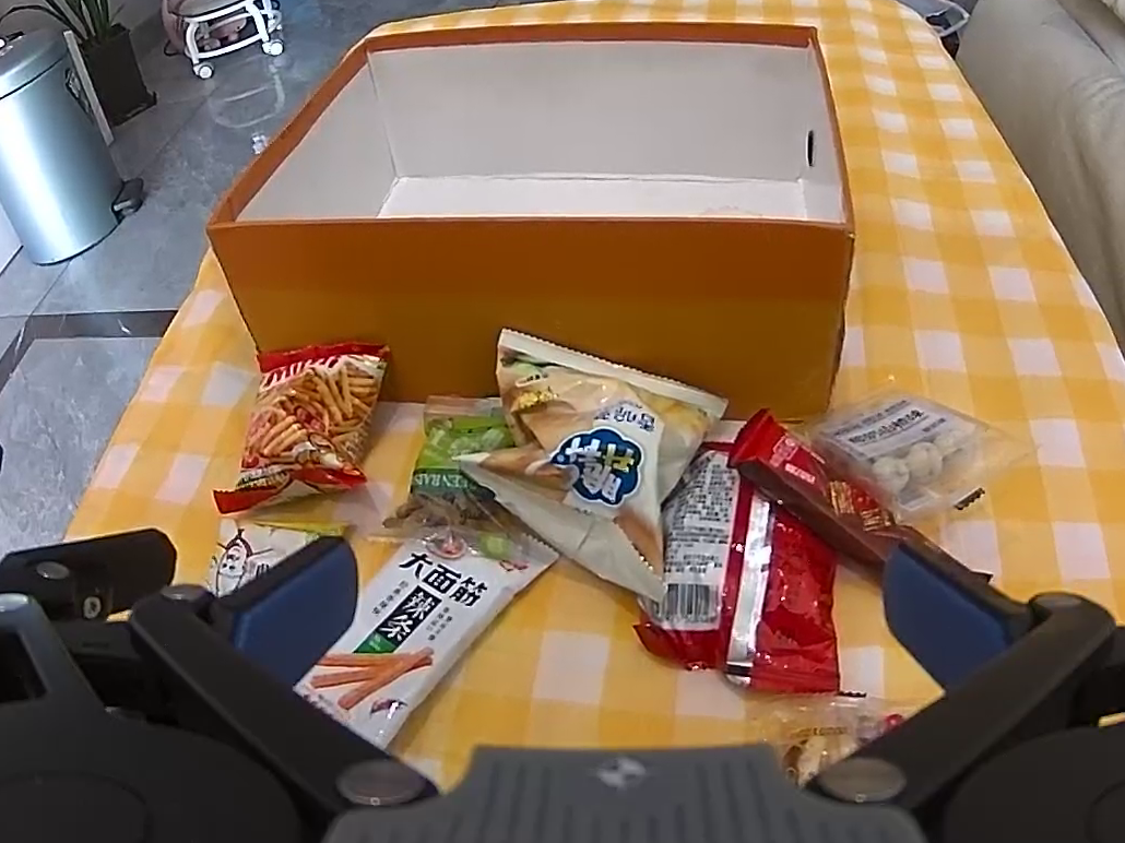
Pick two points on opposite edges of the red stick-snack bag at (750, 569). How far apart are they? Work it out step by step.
Actual span ~ 6.9 cm
Opposite edges: (666, 549), (832, 589)
Span in pixels = sqrt((832 - 666)**2 + (589 - 549)**2) = 171 px
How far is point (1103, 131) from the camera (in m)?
0.658
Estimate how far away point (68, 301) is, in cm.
117.6
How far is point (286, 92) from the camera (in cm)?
165.8
